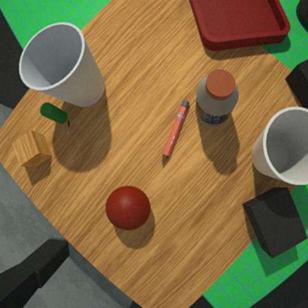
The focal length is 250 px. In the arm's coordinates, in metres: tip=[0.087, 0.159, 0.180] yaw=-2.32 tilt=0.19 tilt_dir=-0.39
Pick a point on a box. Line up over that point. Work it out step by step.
Box: at (275, 221)
Spot straight below the gripper: (192, 204)
Gap right in the picture ≈ 0.098 m
Gap up in the picture ≈ -0.016 m
Picture right, in the arm's axes = (cos(yaw), sin(yaw)) = (cos(-2.32), sin(-2.32)) = (-0.681, -0.732)
Picture up, in the arm's axes = (-sin(yaw), cos(yaw)) = (0.732, -0.681)
Move = gap right × picture right + gap up × picture up = 0.098 × (-0.681, -0.732) + (-0.016) × (0.732, -0.681) = (-0.078, -0.061) m
Goal = tip + move = (0.087, 0.159) + (-0.078, -0.061) = (0.009, 0.098) m
Distance to move = √((-0.078)² + (-0.061)²) = 0.099 m
Lined up already (within 0.02 m)? 0.099 ≥ 0.02, so no
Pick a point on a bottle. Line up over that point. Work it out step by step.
Bottle: at (216, 97)
Spot straight below the gripper: (192, 204)
Gap right in the picture ≈ 0.024 m
Gap up in the picture ≈ 0.115 m
Picture right, in the arm's axes = (cos(yaw), sin(yaw)) = (cos(-2.32), sin(-2.32)) = (-0.681, -0.732)
Picture up, in the arm's axes = (-sin(yaw), cos(yaw)) = (0.732, -0.681)
Move = gap right × picture right + gap up × picture up = 0.024 × (-0.681, -0.732) + 0.115 × (0.732, -0.681) = (0.068, -0.096) m
Goal = tip + move = (0.087, 0.159) + (0.068, -0.096) = (0.155, 0.063) m
Distance to move = √(0.068² + (-0.096)²) = 0.118 m
Lined up already (within 0.02 m)? 0.118 ≥ 0.02, so no
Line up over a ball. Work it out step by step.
Ball: at (128, 208)
Spot straight below the gripper: (192, 204)
Gap right in the picture ≈ -0.073 m
Gap up in the picture ≈ -0.001 m
Picture right, in the arm's axes = (cos(yaw), sin(yaw)) = (cos(-2.32), sin(-2.32)) = (-0.681, -0.732)
Picture up, in the arm's axes = (-sin(yaw), cos(yaw)) = (0.732, -0.681)
Move = gap right × picture right + gap up × picture up = -0.073 × (-0.681, -0.732) + (-0.001) × (0.732, -0.681) = (0.049, 0.054) m
Goal = tip + move = (0.087, 0.159) + (0.049, 0.054) = (0.136, 0.213) m
Distance to move = √(0.049² + 0.054²) = 0.073 m
Lined up already (within 0.02 m)? 0.073 ≥ 0.02, so no
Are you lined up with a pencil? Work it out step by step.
Pencil: at (175, 130)
Spot straight below the gripper: (192, 204)
Gap right in the picture ≈ -0.023 m
Gap up in the picture ≈ 0.098 m
Picture right, in the arm's axes = (cos(yaw), sin(yaw)) = (cos(-2.32), sin(-2.32)) = (-0.681, -0.732)
Picture up, in the arm's axes = (-sin(yaw), cos(yaw)) = (0.732, -0.681)
Move = gap right × picture right + gap up × picture up = -0.023 × (-0.681, -0.732) + 0.098 × (0.732, -0.681) = (0.087, -0.050) m
Goal = tip + move = (0.087, 0.159) + (0.087, -0.050) = (0.174, 0.109) m
Distance to move = √(0.087² + (-0.050)²) = 0.100 m
Lined up (within 0.02 m)? 0.100 ≥ 0.02, so no
